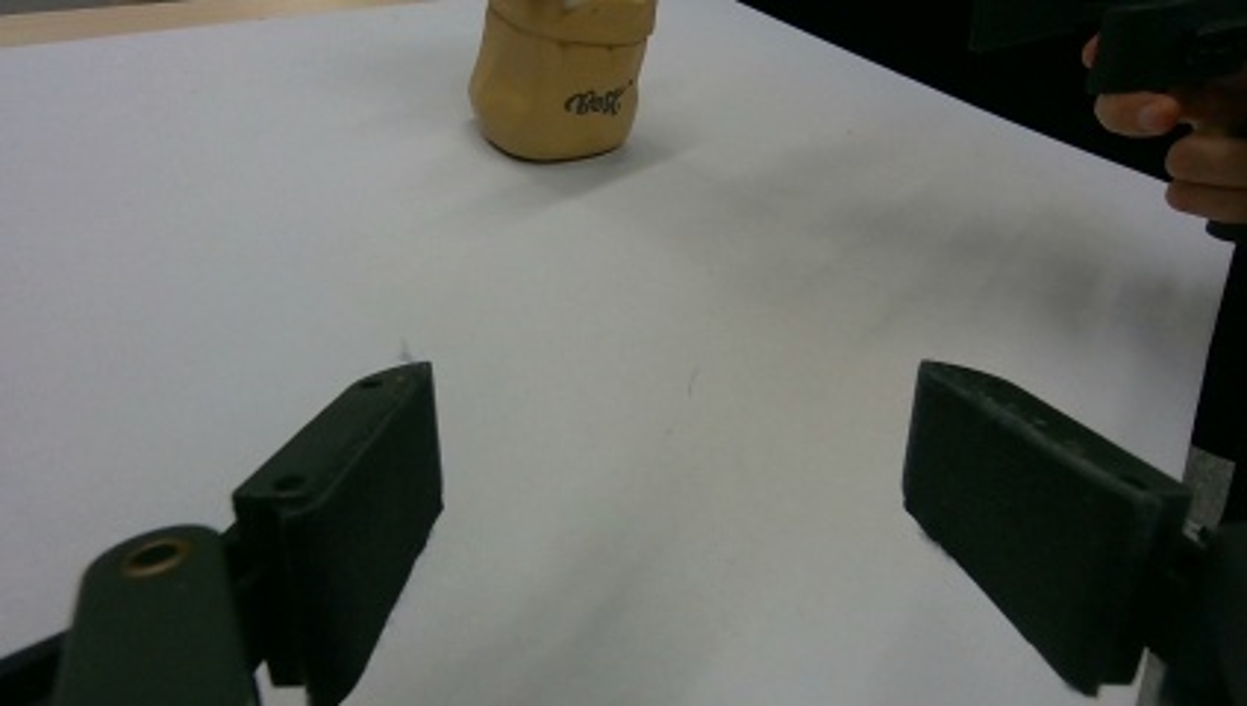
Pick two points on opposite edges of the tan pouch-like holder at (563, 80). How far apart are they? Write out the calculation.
Physical size ≈ 7.9 cm
Edges: (472, 80), (636, 80)
Apparent size = 636 - 472 = 164 px
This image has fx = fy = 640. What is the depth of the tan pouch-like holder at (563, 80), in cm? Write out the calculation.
Distance from the camera = focal length * physical size / apparent size = 640 * 7.9 / 164 = 30.8 cm
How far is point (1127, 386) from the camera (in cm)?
27.8
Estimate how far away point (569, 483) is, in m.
0.19
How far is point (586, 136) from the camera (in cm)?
31.4
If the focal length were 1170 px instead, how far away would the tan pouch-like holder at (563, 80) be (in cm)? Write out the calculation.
Distance from the camera = focal length * physical size / apparent size = 1170 * 7.9 / 164 = 56.4 cm
